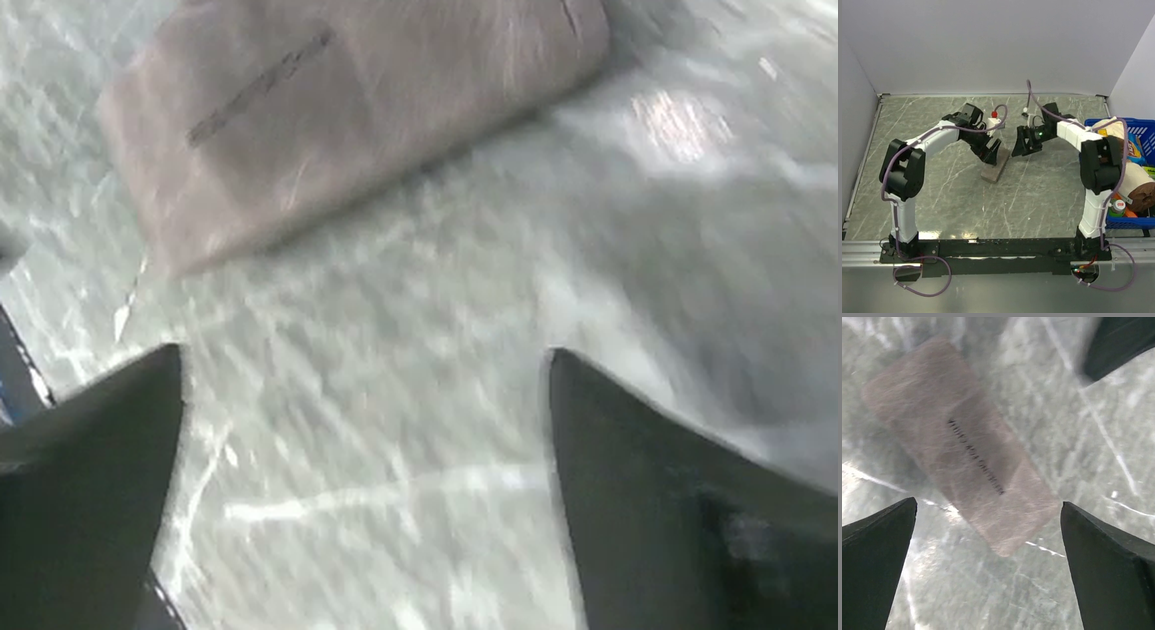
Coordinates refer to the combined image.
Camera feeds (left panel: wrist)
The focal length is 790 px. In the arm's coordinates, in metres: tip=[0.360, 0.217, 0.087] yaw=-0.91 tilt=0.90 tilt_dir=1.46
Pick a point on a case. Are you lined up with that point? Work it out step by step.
Case: at (357, 55)
Spot straight below the gripper: (543, 288)
Offset right in the picture ≈ -0.028 m
Offset up in the picture ≈ 0.056 m
Picture right, in the arm's axes = (cos(yaw), sin(yaw)) = (cos(-0.91), sin(-0.91)) = (0.614, -0.790)
Picture up, in the arm's axes = (-sin(yaw), cos(yaw)) = (0.790, 0.614)
Move = offset right × picture right + offset up × picture up = -0.028 × (0.614, -0.790) + 0.056 × (0.790, 0.614) = (0.027, 0.057) m
Target = tip + move = (0.360, 0.217) + (0.027, 0.057) = (0.387, 0.274) m
Length of the move = √(0.027² + 0.057²) = 0.063 m
Lined up (within 0.02 m)? 0.063 ≥ 0.02, so no
